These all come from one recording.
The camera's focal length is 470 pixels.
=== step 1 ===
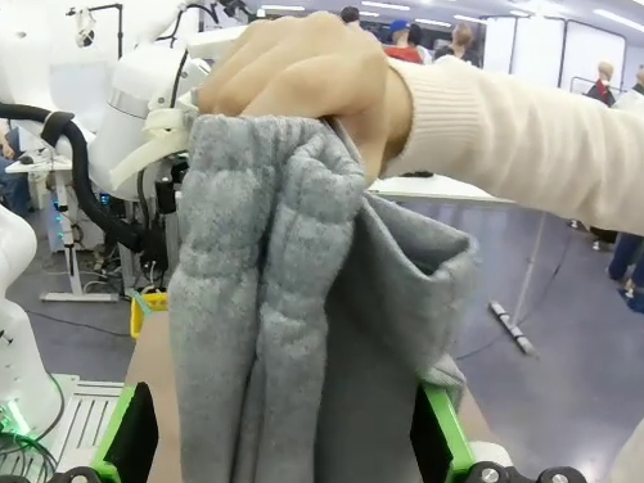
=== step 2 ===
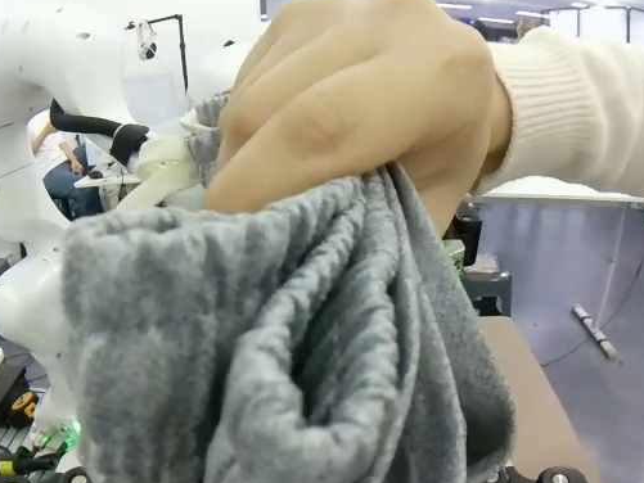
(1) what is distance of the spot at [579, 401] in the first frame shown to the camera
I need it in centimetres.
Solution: About 193 centimeters.
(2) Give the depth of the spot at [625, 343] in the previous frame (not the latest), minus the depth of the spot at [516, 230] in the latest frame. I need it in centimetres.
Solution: -119 centimeters.
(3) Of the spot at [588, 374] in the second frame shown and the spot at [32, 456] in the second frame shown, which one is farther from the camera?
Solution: The spot at [588, 374] in the second frame shown.
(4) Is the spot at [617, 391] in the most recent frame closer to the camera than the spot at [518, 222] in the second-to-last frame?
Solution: Yes.
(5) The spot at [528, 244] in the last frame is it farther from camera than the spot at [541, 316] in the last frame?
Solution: Yes.
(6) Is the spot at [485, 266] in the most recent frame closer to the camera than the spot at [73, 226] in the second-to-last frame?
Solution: Yes.
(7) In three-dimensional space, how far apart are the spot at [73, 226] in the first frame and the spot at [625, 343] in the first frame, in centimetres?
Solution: About 334 centimeters.
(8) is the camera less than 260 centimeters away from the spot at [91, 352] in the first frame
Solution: Yes.
